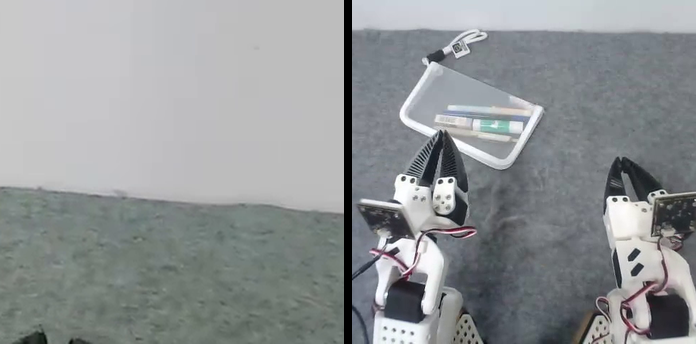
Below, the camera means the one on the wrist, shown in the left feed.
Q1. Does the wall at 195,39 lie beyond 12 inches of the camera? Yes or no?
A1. Yes.

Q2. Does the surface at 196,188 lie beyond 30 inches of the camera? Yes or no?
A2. No.

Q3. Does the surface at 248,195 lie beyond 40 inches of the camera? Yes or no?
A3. No.

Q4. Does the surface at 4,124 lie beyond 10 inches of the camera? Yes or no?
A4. Yes.

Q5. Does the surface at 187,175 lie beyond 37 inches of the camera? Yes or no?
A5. No.

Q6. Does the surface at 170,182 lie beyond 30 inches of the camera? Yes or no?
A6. No.

